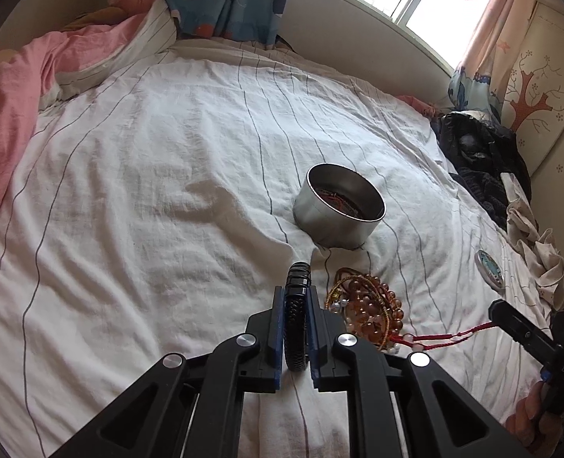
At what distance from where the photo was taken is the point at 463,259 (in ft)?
1.062

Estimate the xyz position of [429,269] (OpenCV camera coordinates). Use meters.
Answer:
(0.203, 0.055, 0.280)

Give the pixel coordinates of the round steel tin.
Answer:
[339, 210]

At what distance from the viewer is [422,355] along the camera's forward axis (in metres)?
0.064

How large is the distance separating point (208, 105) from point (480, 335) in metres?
0.547

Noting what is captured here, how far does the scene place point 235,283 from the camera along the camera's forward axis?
0.566 feet

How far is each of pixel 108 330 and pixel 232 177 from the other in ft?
0.593

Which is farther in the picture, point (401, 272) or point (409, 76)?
point (409, 76)

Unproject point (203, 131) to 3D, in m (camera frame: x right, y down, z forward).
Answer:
(-0.097, -0.121, 0.267)

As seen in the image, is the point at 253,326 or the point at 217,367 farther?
the point at 253,326

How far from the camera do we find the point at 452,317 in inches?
9.26

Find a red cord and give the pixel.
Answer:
(448,336)

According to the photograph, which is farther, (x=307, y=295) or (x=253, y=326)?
(x=307, y=295)

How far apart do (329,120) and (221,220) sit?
45.0 cm

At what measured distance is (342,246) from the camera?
0.821 ft

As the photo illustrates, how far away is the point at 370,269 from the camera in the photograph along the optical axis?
242mm

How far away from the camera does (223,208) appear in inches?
7.85

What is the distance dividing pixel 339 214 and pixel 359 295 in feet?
0.261

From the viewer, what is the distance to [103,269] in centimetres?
13.7

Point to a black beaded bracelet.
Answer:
(298, 292)
